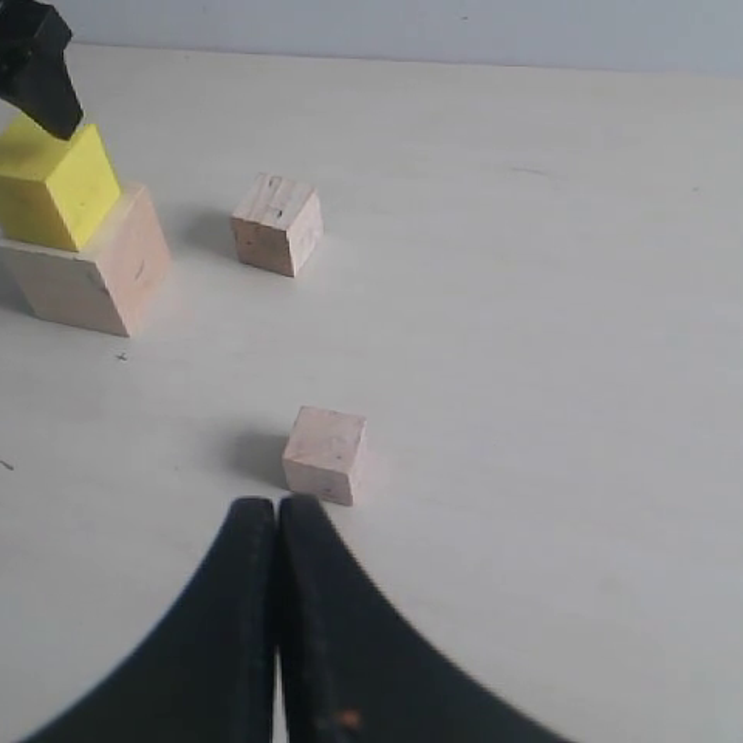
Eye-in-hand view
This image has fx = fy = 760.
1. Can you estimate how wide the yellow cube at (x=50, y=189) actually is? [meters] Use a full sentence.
The yellow cube at (x=50, y=189) is roughly 0.093 meters across.
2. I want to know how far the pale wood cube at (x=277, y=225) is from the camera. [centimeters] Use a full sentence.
In this image, the depth of the pale wood cube at (x=277, y=225) is roughly 53.5 centimeters.
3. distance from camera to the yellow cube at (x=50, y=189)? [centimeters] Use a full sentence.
Relative to the camera, the yellow cube at (x=50, y=189) sits at a depth of 46.4 centimeters.
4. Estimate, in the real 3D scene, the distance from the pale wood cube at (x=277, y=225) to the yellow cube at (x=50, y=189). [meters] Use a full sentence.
In the real scene, the pale wood cube at (x=277, y=225) and the yellow cube at (x=50, y=189) are separated by 0.157 meters, point to point.
